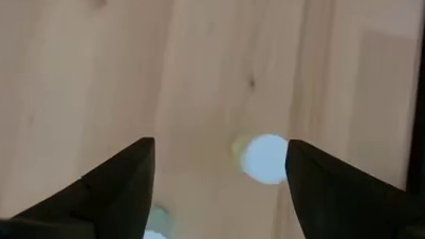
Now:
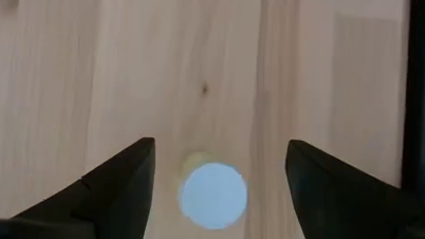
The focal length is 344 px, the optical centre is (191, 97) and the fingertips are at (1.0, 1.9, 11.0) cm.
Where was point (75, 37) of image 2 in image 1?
[150, 33]
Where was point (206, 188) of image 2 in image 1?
[265, 154]
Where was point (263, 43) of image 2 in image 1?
[302, 49]
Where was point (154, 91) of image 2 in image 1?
[211, 81]
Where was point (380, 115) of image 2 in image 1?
[393, 118]
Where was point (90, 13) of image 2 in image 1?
[163, 14]
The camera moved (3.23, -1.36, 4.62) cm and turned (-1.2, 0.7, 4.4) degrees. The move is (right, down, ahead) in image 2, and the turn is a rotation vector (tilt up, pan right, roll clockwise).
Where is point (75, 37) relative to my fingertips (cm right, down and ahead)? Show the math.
Match in image 1: (150, 33)
Lens distortion: small
With the camera's turn undone = (150, 33) rotated by (1.2, -0.7, -4.4) degrees = (140, 29)
Disparity in x = 140 − 75 = 65 px
Pixels from centre = 140 − 191 = -51 px
Depth = (focal length × move right − pixels from centre × move ahead) ÷ disparity = (344 × 3.23 − (-51) × 4.62) ÷ 65 = (1111.12 − (-235.62)) ÷ 65 = 1346.74 ÷ 65 = 20.7 cm
Right of the camera = (x − centre x) × depth ÷ focal length = (75 − 191) × 20.7 ÷ 344 = -7.0 cm
Down from the camera = (y − centre y) × depth ÷ focal length = (37 − 97) × 20.7 ÷ 344 = -3.6 cm
Offset = (right, down, depth) − fingertips = (-7.0, -3.6, 20.7) − (1.0, 1.9, 11.0) = (-8.0, -5.5, 9.7) cm
Between the fingers? no
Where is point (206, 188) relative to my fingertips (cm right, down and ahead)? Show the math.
Match in image 1: (265, 154)
Lens distortion: small
With the camera's turn undone = (265, 154) rotated by (1.2, -0.7, -4.4) degrees = (264, 141)
Disparity in x = 264 − 206 = 58 px
Pixels from centre = 264 − 191 = 73 px
Depth = (focal length × move right − pixels from centre × move ahead) ÷ disparity = (344 × 3.23 − 73 × 4.62) ÷ 58 = (1111.12 − 337.26) ÷ 58 = 773.86 ÷ 58 = 13.3 cm
Right of the camera = (x − centre x) × depth ÷ focal length = (206 − 191) × 13.3 ÷ 344 = 0.6 cm
Down from the camera = (y − centre y) × depth ÷ focal length = (188 − 97) × 13.3 ÷ 344 = 3.5 cm
Offset = (right, down, depth) − fingertips = (0.6, 3.5, 13.3) − (1.0, 1.9, 11.0) = (-0.4, 1.6, 2.3) cm
Between the fingers? no
